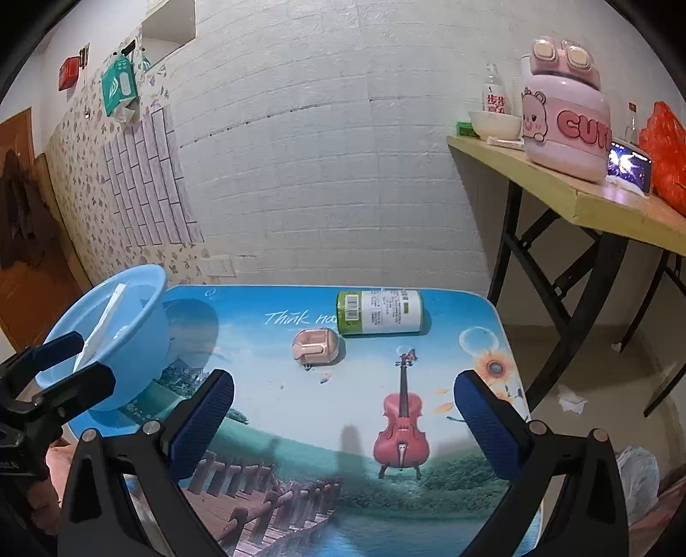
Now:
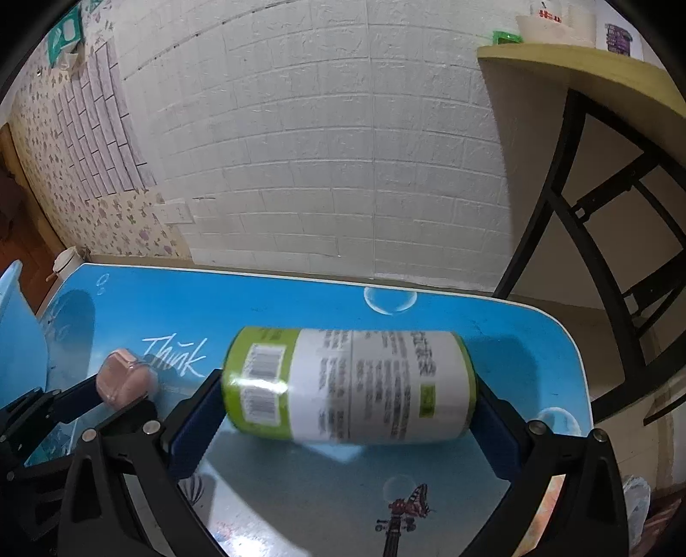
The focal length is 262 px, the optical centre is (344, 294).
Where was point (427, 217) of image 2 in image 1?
[422, 268]
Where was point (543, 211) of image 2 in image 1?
[504, 251]
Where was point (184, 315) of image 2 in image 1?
[291, 302]
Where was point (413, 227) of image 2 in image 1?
[413, 276]
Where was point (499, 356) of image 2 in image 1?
[445, 308]
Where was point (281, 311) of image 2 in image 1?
hidden
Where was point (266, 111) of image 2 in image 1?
[302, 190]
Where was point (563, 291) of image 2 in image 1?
[545, 315]
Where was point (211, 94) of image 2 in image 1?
[258, 172]
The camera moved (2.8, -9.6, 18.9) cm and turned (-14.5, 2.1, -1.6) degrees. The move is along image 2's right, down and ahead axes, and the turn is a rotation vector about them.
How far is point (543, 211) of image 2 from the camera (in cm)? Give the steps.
Same point in image 1: (504, 251)
Lens distortion: too large to triangulate
Depth by eye ≈ 38.1 cm
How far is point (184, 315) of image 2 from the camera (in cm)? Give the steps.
Same point in image 1: (291, 302)
Lens distortion: too large to triangulate
Depth by eye ≈ 16.4 cm
